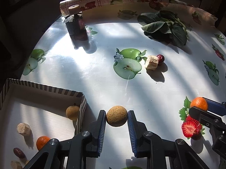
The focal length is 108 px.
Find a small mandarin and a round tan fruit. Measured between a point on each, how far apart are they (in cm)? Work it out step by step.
Small mandarin: pixel (42, 142), depth ≈ 12.7 cm
Round tan fruit: pixel (116, 116), depth ≈ 11.1 cm
Gap in the image plane ≈ 13.3 cm
Depth gap = 12.7 − 11.1 = 1.6 cm
Straight-line distance = √(gap in the image plane² + depth gap²) = √(13.3² + 1.6²) = 13.4 cm
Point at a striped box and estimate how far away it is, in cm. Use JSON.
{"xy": [44, 88], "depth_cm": 16.7}
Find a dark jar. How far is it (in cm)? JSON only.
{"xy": [74, 24], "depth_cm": 25.4}
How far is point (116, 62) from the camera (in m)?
0.235
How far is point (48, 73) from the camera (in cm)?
22.4
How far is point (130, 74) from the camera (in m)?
0.220
